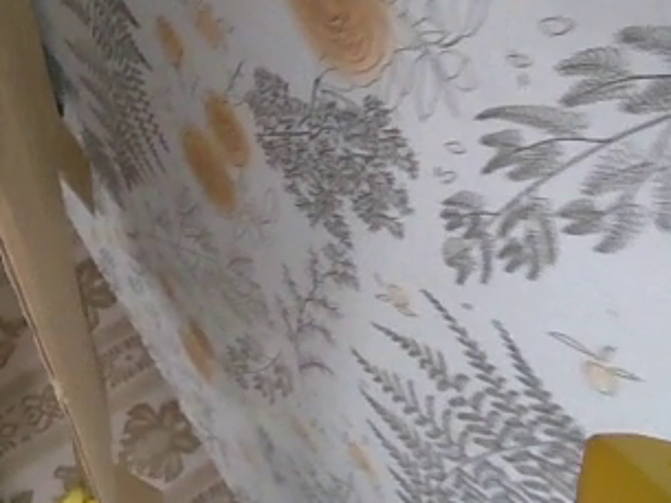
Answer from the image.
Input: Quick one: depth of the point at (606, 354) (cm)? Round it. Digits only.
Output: 19
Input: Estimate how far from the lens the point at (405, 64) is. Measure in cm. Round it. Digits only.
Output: 19
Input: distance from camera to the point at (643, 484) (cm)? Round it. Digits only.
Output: 8
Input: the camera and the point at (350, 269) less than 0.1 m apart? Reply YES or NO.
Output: NO
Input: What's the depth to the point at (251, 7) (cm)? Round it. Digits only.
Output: 24
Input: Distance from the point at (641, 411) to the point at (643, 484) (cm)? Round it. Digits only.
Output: 11
